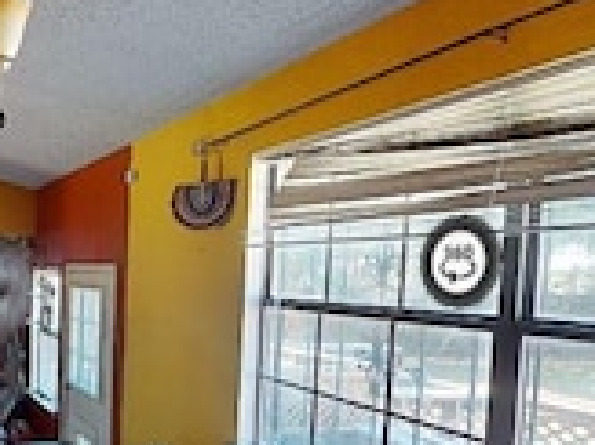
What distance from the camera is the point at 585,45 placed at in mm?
2250

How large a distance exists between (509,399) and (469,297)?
0.35 m

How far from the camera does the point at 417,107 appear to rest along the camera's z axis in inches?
103

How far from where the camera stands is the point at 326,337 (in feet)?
10.5

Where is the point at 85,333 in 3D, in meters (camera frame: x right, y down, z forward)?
(-1.50, 0.79, 4.78)

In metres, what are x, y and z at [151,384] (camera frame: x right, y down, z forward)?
(-0.82, 0.95, 3.92)

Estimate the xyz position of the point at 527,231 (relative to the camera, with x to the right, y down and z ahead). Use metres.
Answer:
(0.55, 0.06, 2.45)

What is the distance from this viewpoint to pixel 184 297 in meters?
3.72

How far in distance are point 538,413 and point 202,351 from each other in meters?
1.54

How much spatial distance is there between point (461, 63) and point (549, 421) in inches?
43.2

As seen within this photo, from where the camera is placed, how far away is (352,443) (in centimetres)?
303

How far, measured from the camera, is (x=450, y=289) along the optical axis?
273cm

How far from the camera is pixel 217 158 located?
11.6 ft

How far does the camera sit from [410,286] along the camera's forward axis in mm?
2880

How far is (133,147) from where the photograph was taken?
4.27 meters
